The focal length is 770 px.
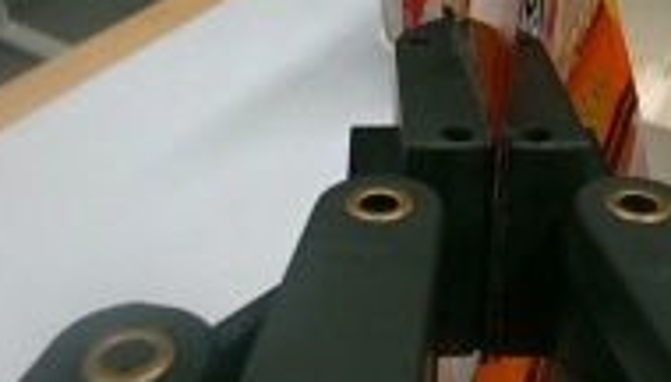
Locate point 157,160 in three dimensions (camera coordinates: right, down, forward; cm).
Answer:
(-10.7, -1.9, 48.0)

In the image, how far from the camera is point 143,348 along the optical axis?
2.47 inches

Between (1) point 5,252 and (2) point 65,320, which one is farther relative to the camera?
(1) point 5,252

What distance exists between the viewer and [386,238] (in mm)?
73

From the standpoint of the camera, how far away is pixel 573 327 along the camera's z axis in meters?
0.081

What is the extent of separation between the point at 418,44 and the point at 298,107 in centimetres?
40.5

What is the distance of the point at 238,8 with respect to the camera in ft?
2.060

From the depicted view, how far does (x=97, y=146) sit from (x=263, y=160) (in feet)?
0.348

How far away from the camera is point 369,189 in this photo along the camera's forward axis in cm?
8.1

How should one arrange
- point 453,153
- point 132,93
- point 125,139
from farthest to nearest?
point 132,93 → point 125,139 → point 453,153

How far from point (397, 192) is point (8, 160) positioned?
456mm

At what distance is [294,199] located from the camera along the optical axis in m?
0.448

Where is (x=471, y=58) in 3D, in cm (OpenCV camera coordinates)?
(2.0, -1.9, 10.7)

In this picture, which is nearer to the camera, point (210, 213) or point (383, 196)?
point (383, 196)

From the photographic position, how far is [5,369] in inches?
14.65

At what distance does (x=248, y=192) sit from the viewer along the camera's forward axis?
0.453 metres

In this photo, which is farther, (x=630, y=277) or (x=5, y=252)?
(x=5, y=252)

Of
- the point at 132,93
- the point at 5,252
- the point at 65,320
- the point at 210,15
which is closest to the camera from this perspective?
the point at 65,320

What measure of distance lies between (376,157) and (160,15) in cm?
59.5

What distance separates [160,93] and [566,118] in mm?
475

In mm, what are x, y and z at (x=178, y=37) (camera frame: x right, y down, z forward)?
(-119, -119, 594)

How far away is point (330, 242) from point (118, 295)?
34.8 cm

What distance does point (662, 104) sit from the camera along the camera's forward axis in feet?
1.606
